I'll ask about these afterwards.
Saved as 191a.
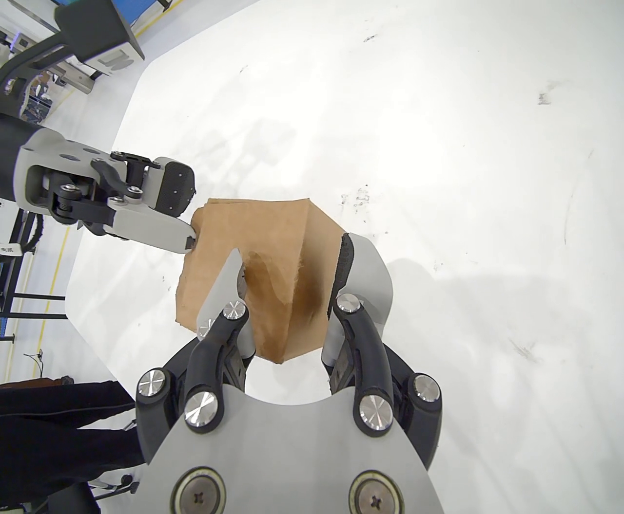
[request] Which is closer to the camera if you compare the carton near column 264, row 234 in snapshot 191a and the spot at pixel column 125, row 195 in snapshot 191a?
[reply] carton near column 264, row 234 in snapshot 191a
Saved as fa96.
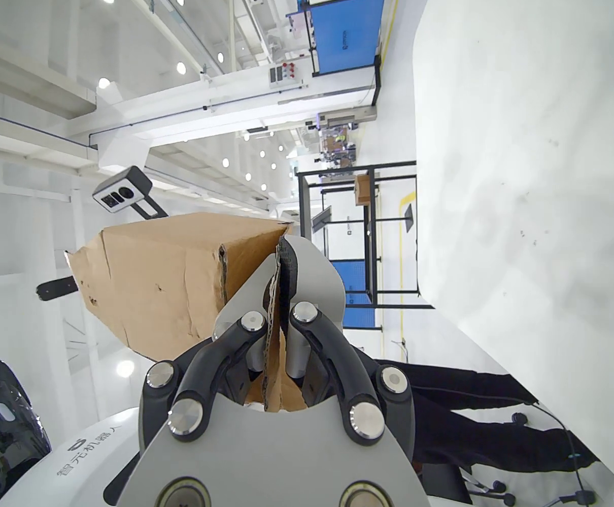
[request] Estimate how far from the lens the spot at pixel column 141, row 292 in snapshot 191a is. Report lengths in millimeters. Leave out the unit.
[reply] 321
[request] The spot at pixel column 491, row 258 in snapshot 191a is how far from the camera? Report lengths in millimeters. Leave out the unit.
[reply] 144
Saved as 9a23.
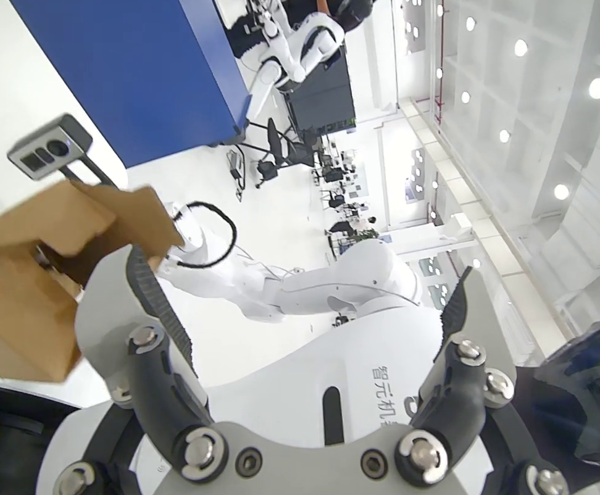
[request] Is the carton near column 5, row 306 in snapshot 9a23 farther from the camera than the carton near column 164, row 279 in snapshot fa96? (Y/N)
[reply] Y
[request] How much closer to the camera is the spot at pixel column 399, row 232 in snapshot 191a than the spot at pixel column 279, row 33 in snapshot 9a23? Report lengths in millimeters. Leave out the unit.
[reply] 1739
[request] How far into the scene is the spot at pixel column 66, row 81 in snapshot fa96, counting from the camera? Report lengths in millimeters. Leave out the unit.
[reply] 2352
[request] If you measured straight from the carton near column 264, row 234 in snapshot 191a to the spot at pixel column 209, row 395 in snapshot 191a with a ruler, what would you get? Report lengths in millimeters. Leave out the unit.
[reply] 80
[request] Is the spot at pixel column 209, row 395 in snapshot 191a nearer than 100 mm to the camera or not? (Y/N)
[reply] Y
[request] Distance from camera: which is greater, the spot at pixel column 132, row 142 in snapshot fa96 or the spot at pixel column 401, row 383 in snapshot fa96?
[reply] spot at pixel column 132, row 142 in snapshot fa96
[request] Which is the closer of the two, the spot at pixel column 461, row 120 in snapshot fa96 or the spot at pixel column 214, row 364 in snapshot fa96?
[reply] spot at pixel column 214, row 364 in snapshot fa96
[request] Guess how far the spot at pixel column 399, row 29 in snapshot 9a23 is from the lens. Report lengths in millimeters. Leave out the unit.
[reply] 6494
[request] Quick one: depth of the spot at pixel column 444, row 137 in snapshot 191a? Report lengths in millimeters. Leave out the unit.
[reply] 170
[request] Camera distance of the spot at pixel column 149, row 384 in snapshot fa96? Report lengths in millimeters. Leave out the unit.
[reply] 64
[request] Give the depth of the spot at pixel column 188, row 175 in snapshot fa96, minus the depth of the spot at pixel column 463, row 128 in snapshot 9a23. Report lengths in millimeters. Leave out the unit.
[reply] -2646
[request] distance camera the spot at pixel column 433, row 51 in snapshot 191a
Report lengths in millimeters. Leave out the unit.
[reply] 183
